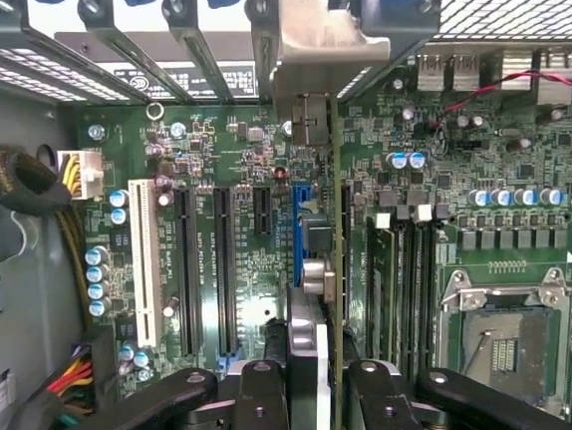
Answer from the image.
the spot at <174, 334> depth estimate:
0.214 m
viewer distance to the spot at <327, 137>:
0.121 m
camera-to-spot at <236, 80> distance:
0.158 m
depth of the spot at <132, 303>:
0.212 m
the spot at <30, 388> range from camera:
0.171 m
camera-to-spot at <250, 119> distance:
0.204 m
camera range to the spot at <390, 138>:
0.209 m
